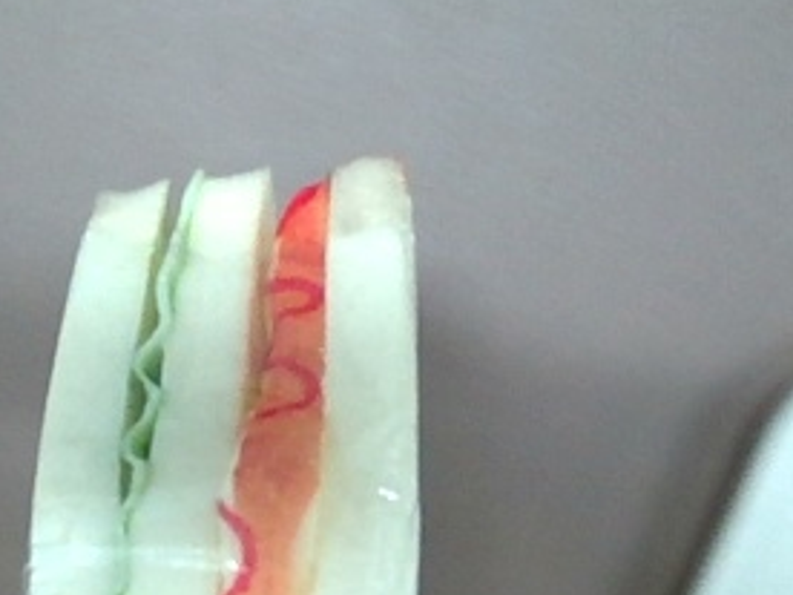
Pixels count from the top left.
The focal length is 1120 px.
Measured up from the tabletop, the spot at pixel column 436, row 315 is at 0.000 m.
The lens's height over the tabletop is 0.270 m.
